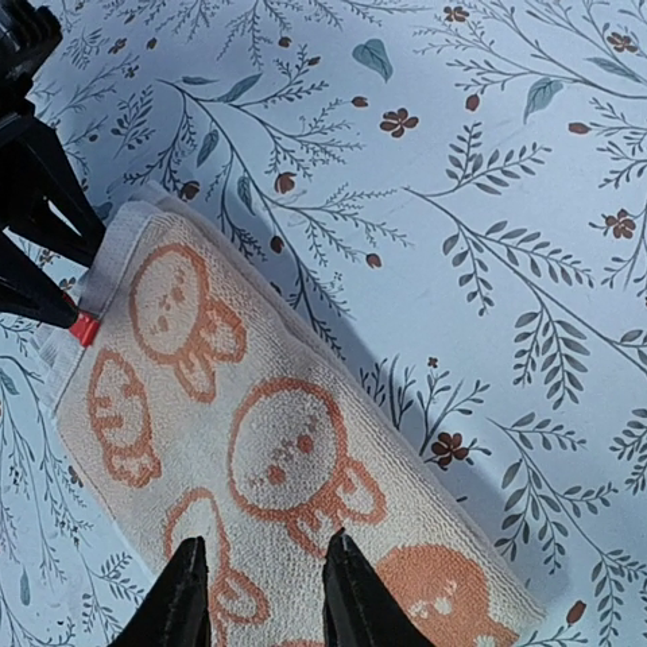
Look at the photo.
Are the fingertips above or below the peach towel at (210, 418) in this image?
The fingertips appear below the peach towel at (210, 418) in the image.

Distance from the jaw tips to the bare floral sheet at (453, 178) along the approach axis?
Around 12 cm to go.

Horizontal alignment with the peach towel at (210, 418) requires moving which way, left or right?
From what I can see, left.

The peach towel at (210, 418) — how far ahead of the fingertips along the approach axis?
8 cm from the fingertips.

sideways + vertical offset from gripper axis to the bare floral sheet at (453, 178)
Move the gripper 8 cm to the right and 7 cm up.

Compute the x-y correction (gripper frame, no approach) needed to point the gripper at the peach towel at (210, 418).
The alignment correction needed for the peach towel at (210, 418) in gripper coordinates is 2 cm to the left and 2 cm down.

